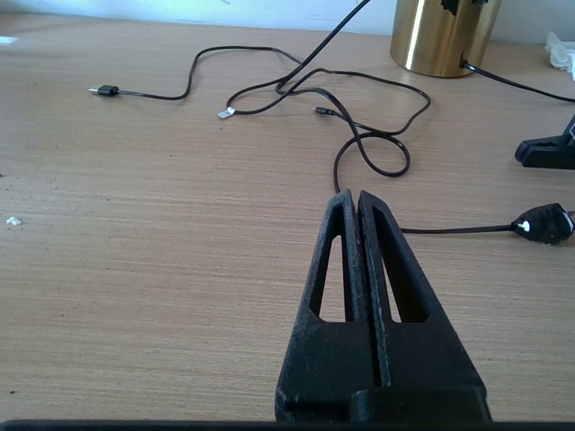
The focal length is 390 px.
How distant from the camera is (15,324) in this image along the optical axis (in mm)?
276

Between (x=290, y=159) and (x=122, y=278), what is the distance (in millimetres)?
183

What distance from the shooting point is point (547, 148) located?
364mm

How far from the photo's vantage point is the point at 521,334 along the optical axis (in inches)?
10.18

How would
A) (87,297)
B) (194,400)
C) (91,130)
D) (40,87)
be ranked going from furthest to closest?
(40,87), (91,130), (87,297), (194,400)

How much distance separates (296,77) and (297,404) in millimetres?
465

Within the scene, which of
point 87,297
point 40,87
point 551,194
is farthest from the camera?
point 40,87

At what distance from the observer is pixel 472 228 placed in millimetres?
321

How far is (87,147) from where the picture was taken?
399 mm

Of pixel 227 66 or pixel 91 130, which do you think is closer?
pixel 91 130

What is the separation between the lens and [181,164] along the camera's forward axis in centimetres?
38.0

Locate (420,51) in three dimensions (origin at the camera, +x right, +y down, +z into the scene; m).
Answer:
(0.168, -0.207, 0.472)

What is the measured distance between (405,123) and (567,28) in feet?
1.139

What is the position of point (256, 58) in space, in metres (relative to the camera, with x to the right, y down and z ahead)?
(-0.039, -0.208, 0.517)

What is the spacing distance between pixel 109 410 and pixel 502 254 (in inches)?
11.97

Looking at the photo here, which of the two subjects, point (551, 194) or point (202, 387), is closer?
point (202, 387)

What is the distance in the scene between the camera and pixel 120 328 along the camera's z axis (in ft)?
0.889

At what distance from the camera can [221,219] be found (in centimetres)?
33.4

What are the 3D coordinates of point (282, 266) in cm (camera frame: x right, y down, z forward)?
(-0.3, 3.9, 30.1)

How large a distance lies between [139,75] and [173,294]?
0.319m

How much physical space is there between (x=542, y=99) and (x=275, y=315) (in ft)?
1.411

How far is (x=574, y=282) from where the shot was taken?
286 mm

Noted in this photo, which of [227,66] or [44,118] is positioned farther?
[227,66]
